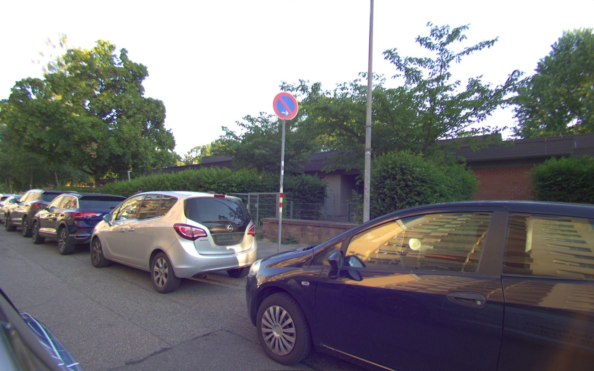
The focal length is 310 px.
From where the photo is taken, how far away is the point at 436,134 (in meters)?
10.2

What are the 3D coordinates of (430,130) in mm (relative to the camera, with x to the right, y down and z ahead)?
(4336, -1662, 9706)

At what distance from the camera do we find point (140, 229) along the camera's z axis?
5180mm

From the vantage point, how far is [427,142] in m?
10.1

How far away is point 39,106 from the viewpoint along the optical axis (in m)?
19.5

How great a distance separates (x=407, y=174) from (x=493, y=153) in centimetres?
913

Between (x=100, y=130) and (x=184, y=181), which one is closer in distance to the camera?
(x=184, y=181)

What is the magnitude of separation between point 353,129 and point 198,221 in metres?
8.07

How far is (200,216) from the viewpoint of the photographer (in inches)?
187

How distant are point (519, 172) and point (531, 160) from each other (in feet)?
2.22

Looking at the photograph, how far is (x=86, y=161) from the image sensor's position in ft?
74.1

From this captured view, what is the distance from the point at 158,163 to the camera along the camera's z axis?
2465 centimetres

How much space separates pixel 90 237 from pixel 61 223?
1.97 m

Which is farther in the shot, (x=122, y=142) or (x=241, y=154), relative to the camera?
(x=122, y=142)

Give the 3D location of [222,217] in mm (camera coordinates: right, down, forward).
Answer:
(-1125, 511, 4957)

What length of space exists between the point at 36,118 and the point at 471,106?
24672mm

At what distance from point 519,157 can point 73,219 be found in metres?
17.2

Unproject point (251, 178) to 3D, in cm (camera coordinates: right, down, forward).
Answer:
(-180, -24, 1376)

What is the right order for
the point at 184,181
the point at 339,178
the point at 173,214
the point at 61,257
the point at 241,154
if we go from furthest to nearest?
the point at 339,178 → the point at 241,154 → the point at 184,181 → the point at 61,257 → the point at 173,214

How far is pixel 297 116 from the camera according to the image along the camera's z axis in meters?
6.58

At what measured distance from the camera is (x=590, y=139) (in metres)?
20.6

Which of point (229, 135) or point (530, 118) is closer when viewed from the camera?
point (229, 135)

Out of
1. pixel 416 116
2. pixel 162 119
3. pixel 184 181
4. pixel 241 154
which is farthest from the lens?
pixel 162 119
